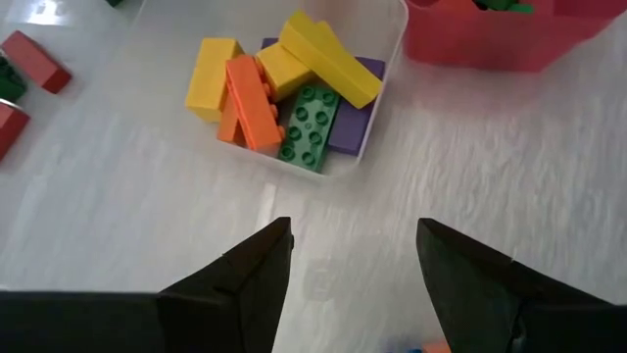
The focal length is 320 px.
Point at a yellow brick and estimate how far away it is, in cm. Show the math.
Position in the image: (220, 49)
Edges: (198, 117), (225, 38)
Span in pixels = √((225 - 198)² + (117 - 38)²) = 83 px
True span ≈ 6.6 cm
Distance from the camera = focal length · true span / span in pixels = 320 · 6.6 / 83 = 25.4 cm
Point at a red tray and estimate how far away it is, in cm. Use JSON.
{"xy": [458, 35], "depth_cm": 20.5}
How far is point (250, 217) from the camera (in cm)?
25.0
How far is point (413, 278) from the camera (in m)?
0.222
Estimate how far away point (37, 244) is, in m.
0.275
